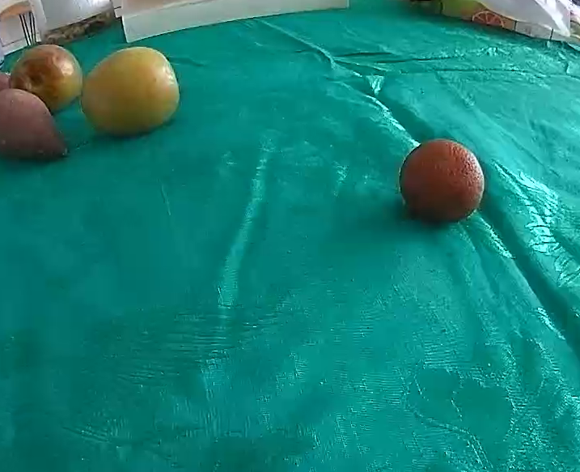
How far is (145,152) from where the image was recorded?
0.246 meters

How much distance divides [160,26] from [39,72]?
0.540 feet

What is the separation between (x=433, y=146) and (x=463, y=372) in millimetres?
89

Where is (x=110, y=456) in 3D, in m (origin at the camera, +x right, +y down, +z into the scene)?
(-0.050, 0.058, 0.121)

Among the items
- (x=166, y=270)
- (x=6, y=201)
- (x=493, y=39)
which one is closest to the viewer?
(x=166, y=270)

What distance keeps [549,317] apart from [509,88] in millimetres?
204

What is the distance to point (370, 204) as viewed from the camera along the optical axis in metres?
0.201

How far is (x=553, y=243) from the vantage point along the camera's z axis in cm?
18.2

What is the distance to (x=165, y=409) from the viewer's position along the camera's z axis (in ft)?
0.434

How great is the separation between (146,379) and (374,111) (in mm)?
190

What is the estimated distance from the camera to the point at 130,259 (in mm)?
183

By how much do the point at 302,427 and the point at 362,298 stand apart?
2.01 inches

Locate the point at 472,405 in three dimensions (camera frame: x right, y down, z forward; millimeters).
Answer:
(52, 46, 129)

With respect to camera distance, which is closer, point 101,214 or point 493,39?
point 101,214

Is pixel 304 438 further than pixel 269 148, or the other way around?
pixel 269 148

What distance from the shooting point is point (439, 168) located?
0.180 m

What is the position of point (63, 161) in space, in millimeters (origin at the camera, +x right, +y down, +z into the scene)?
(-120, -46, 250)

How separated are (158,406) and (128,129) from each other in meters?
0.167

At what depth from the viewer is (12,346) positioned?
154 millimetres

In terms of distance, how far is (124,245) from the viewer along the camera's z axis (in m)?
0.189

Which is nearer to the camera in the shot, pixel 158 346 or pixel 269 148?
pixel 158 346

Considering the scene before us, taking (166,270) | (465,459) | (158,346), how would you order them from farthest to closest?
(166,270) → (158,346) → (465,459)

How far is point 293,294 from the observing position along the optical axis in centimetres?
16.4
